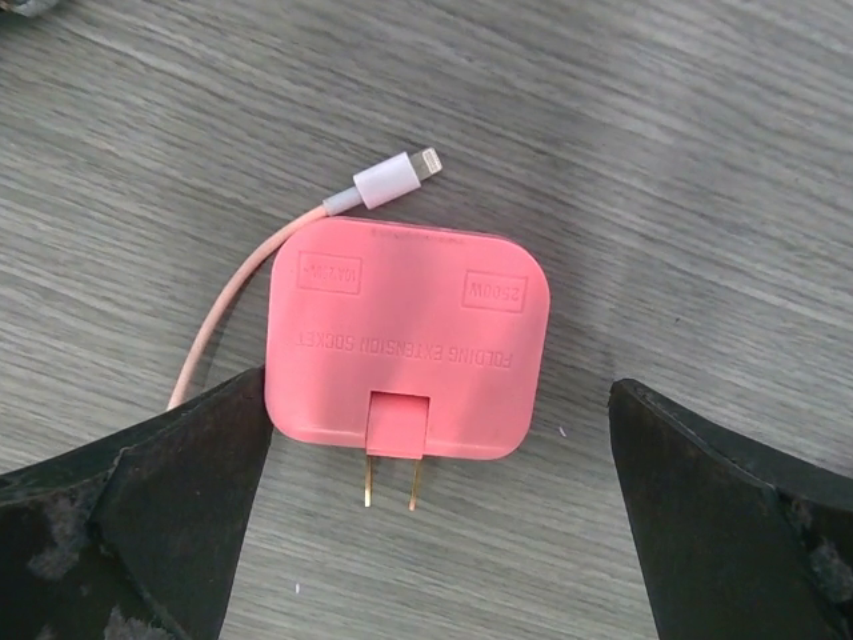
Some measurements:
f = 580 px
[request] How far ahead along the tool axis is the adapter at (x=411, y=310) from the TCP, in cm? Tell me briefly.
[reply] 0.5 centimeters along the approach axis.
